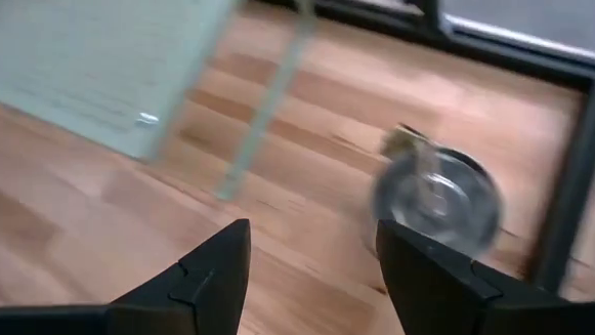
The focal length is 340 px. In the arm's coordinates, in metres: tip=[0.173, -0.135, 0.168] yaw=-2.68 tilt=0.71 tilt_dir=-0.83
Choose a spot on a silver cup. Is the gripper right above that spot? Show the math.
Silver cup: pixel (435, 202)
Where the gripper would land: (343, 264)
Offset right in the picture ≈ 0.062 m
Offset up in the picture ≈ 0.033 m
Picture right, in the arm's axes = (cos(yaw), sin(yaw)) = (cos(-2.68), sin(-2.68)) = (-0.895, -0.445)
Picture up, in the arm's axes = (-sin(yaw), cos(yaw)) = (0.445, -0.895)
Move = offset right * picture right + offset up * picture up = 0.062 * (-0.895, -0.445) + 0.033 * (0.445, -0.895) = (-0.041, -0.057) m
Goal = tip + move = (0.173, -0.135) + (-0.041, -0.057) = (0.132, -0.192) m
Length of the move = sqrt((-0.041)^2 + (-0.057)^2) = 0.070 m
Lined up (within 0.02 m)? 0.070 >= 0.02, so no
